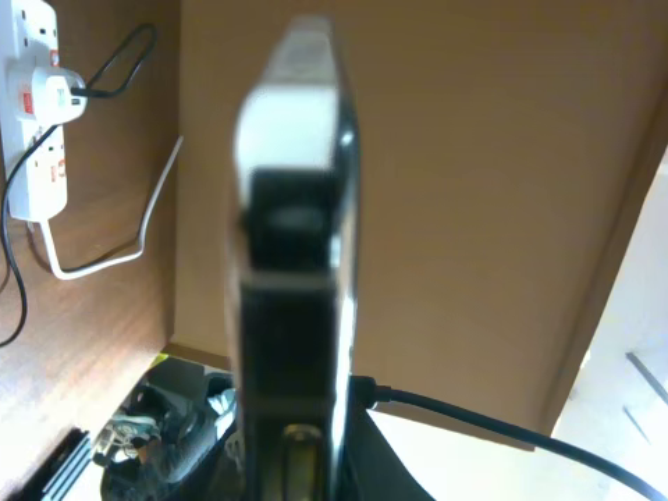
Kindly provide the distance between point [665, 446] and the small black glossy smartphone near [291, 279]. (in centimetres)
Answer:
I get 333.9 cm.
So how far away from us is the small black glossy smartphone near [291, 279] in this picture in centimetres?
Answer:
5.1 cm, roughly.
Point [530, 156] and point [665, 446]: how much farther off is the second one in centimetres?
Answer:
Looks like 185.8 cm.
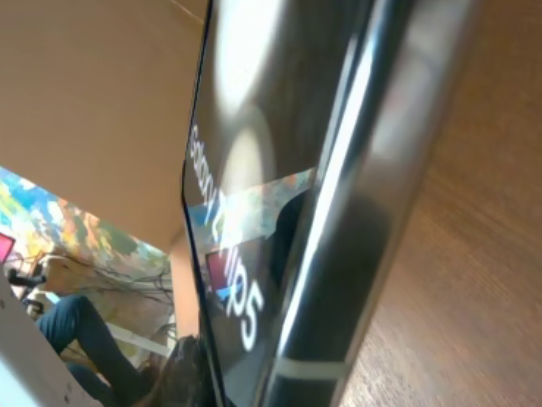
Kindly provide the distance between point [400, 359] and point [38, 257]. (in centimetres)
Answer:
I get 251.5 cm.
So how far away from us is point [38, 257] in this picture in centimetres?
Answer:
248.4 cm, roughly.
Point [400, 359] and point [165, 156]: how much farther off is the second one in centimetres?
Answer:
Looks like 49.7 cm.
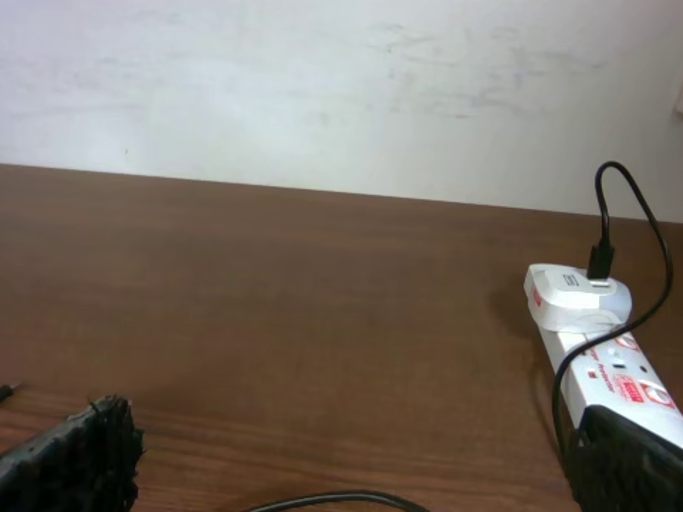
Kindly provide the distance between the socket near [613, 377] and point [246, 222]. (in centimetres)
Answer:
I get 39.7 cm.
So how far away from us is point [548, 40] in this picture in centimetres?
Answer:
51.0 cm, roughly.
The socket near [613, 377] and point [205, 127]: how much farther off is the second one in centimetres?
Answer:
Looks like 29.7 cm.
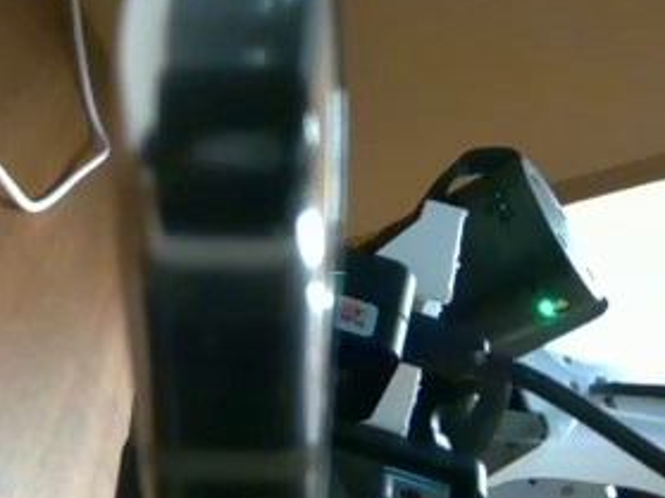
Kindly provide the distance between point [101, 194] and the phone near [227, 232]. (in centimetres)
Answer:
I get 76.0 cm.
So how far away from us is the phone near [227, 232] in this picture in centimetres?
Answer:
4.9 cm, roughly.
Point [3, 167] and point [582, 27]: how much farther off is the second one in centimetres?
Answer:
Looks like 26.1 cm.
